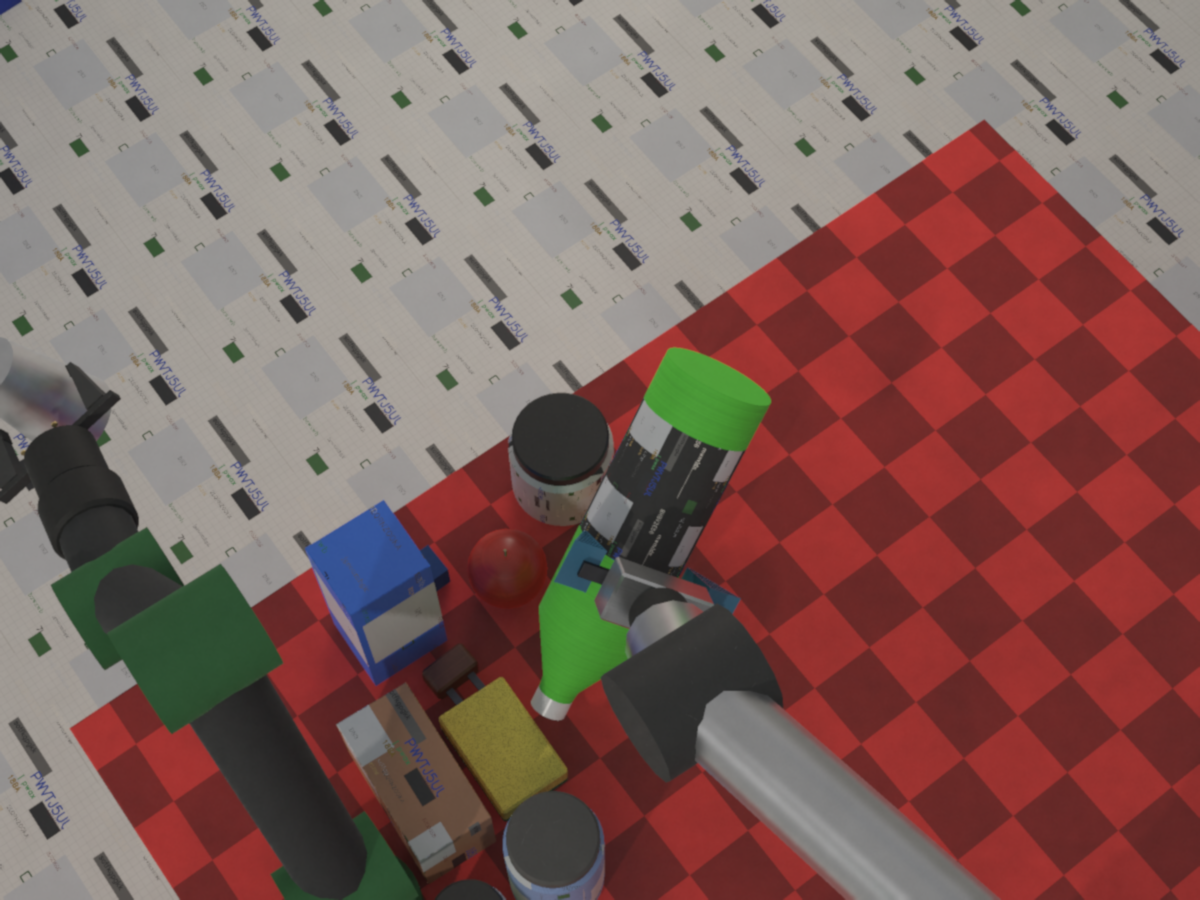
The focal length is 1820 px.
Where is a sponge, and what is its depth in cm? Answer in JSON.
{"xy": [503, 747], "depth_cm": 146.0}
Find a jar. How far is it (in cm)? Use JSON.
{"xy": [559, 457], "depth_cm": 149.6}
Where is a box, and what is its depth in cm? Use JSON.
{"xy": [417, 782], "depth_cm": 139.5}
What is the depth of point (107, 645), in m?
1.309
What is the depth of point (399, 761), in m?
1.402
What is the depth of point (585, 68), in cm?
254.6
